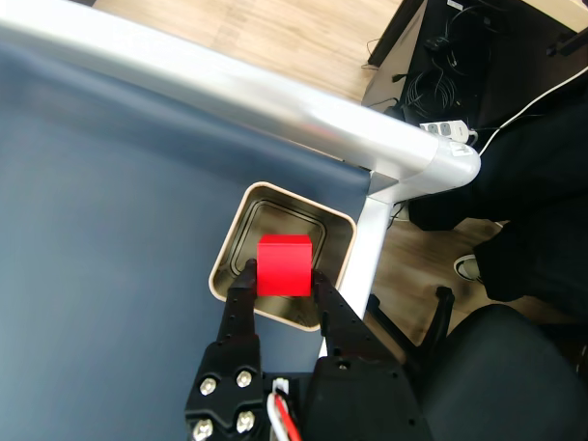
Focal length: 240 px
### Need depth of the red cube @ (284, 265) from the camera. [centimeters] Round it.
approximately 15 centimeters

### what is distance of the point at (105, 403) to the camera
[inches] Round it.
approximately 8 inches

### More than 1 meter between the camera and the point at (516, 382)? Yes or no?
no

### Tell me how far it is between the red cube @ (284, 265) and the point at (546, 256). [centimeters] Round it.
approximately 62 centimeters

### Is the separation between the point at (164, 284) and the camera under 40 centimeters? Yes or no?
yes

